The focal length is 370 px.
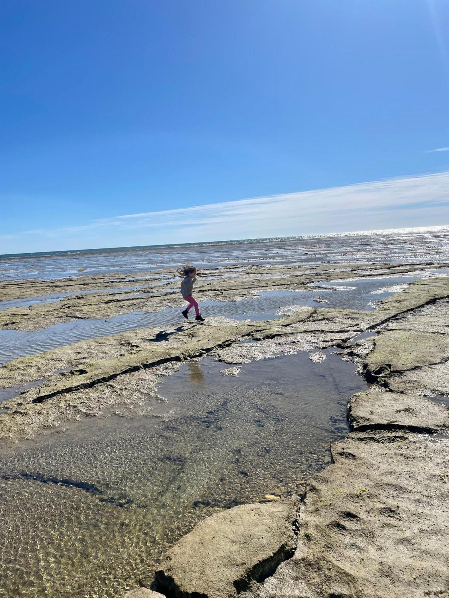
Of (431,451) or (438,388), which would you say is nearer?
(431,451)

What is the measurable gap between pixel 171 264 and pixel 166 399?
27796mm

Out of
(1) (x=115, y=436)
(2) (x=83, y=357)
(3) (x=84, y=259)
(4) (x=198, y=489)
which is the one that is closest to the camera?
(4) (x=198, y=489)

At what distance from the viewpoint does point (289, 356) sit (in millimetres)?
6000

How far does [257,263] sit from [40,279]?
14.5m

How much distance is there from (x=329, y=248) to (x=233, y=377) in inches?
1632

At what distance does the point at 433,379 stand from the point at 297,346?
7.70 feet

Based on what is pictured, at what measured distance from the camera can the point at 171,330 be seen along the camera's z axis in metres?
8.25

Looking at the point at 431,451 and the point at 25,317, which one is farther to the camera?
the point at 25,317

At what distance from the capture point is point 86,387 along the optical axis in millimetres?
5152

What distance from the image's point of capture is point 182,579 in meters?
2.01

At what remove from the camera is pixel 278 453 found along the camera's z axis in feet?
11.0

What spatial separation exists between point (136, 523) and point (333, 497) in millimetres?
1400

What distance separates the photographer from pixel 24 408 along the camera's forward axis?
4527 millimetres

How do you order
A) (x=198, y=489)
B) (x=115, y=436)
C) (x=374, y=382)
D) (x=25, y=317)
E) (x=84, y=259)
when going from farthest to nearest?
(x=84, y=259)
(x=25, y=317)
(x=374, y=382)
(x=115, y=436)
(x=198, y=489)

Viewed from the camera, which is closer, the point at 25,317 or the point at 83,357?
the point at 83,357

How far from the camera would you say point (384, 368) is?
496 cm

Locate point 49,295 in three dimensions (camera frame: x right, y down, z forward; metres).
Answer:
(-7.47, -0.15, 15.88)

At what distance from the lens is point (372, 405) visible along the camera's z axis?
395cm

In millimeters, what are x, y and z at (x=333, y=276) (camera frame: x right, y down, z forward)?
(4737, -981, 16125)

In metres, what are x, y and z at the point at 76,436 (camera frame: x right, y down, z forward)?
(-1.57, 1.46, 3.93)

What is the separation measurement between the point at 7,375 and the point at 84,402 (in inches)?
74.1

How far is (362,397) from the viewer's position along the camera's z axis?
13.8ft
